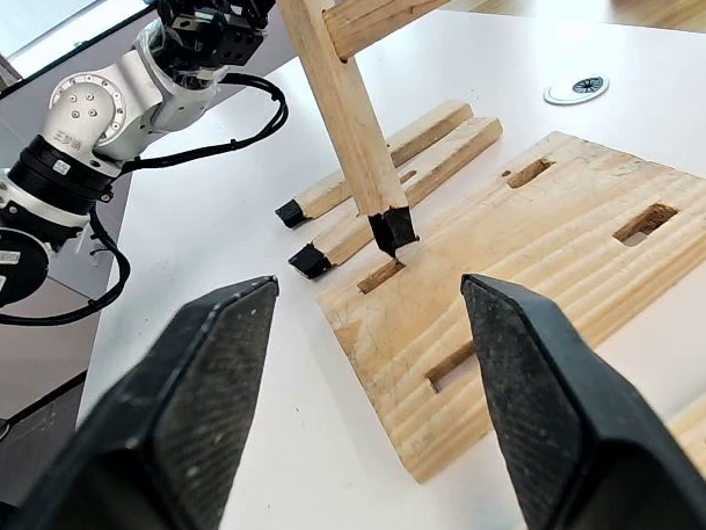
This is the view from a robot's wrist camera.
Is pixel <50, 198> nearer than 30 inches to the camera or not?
Yes.
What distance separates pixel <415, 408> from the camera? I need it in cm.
Approximately 18.0 centimetres.
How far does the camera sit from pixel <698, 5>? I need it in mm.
Approximately 392 millimetres.
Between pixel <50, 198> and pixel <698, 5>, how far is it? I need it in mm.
Approximately 710 millimetres.
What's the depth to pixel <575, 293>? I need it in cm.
Approximately 18.4 centimetres.
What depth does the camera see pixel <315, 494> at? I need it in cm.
Approximately 19.2 centimetres.
